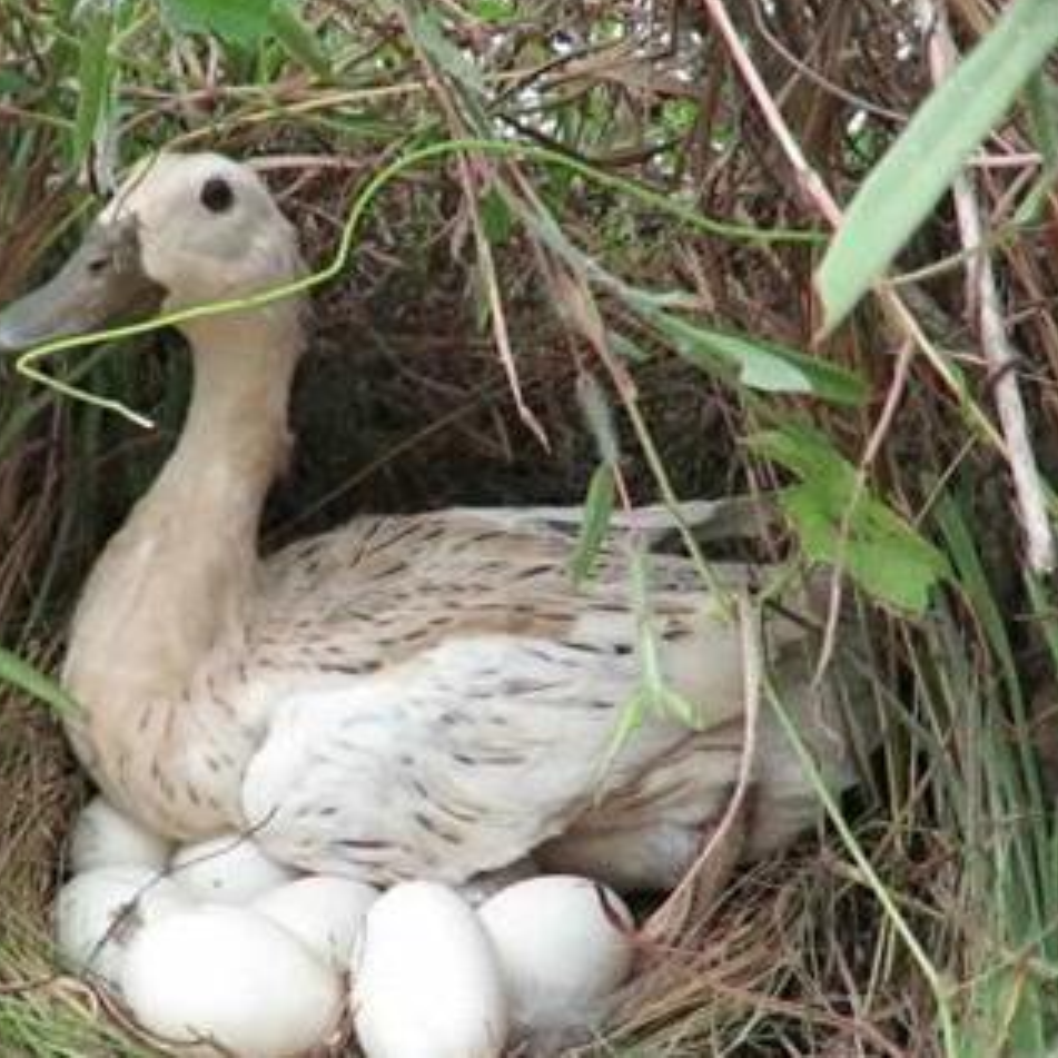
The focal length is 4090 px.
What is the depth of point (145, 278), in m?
1.28
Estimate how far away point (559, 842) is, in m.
1.27
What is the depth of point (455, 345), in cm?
139.8
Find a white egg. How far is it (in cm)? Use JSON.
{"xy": [111, 916], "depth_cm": 123.2}
